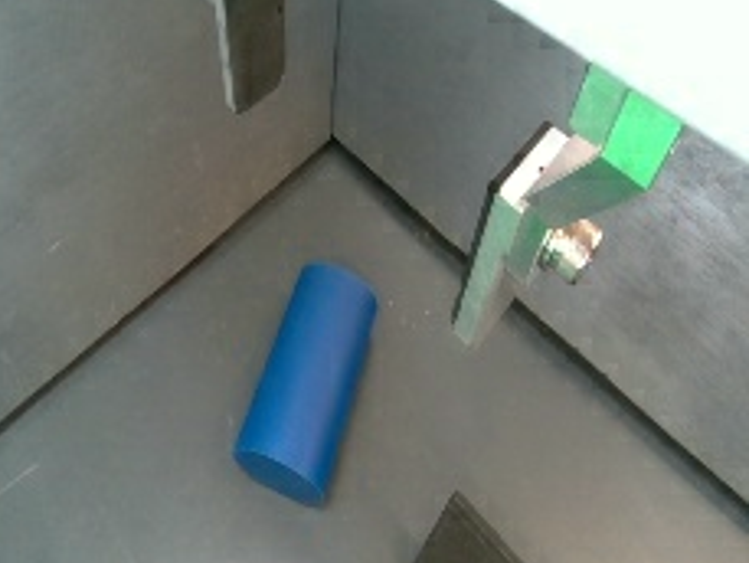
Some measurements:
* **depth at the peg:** 279 mm.
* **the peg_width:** 51 mm.
